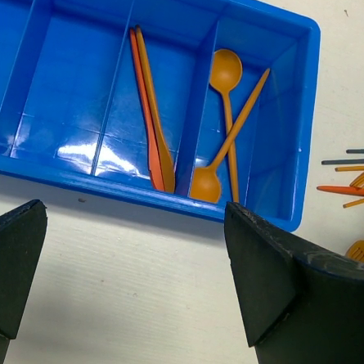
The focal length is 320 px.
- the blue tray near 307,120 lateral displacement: 146 millimetres right
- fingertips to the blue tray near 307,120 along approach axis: 131 millimetres
